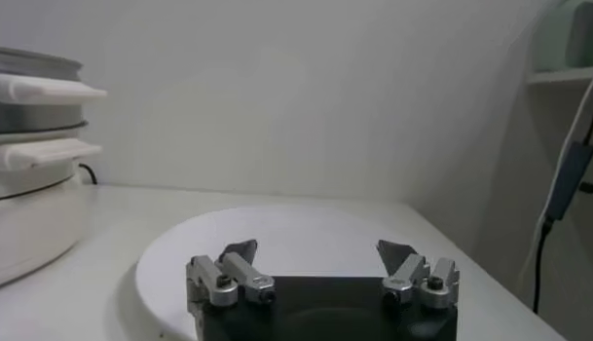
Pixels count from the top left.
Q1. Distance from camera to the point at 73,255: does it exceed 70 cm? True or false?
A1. False

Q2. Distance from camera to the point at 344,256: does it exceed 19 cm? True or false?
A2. True

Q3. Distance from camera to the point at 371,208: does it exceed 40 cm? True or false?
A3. True

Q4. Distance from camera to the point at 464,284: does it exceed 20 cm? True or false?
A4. True

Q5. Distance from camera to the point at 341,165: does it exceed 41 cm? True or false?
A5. True

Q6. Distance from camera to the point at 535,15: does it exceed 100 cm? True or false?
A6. False

